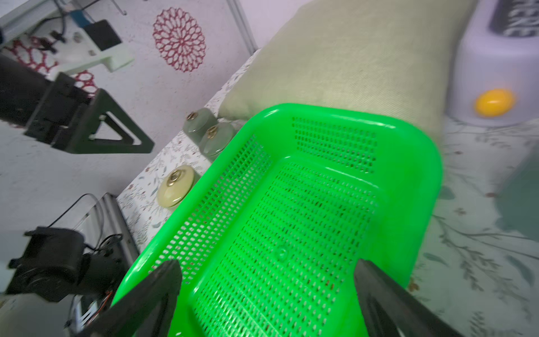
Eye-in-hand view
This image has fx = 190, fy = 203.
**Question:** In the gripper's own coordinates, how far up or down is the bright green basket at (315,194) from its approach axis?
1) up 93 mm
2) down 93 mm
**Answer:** 2) down 93 mm

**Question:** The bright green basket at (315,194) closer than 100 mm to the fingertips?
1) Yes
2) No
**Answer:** 2) No

